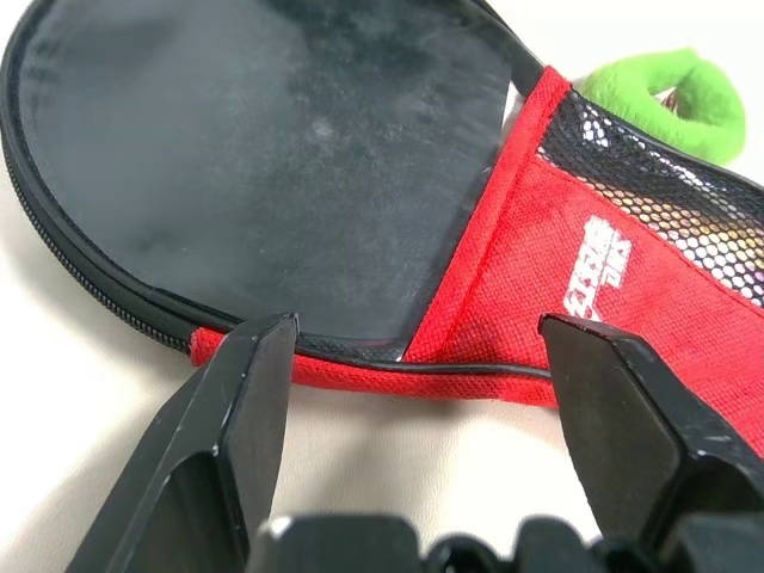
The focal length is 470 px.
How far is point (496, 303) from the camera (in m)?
0.126
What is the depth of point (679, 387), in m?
0.069
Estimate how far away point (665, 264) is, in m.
0.146
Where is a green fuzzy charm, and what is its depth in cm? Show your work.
Position in the image: (707, 125)
Edge pixels: (618, 62), (745, 134)
Apparent size = √((745 − 618)² + (134 − 62)²) = 146 px
True size ≈ 6.2 cm
Distance from the camera = focal length × true size / apparent size = 470 × 6.2 / 146 = 20.0 cm
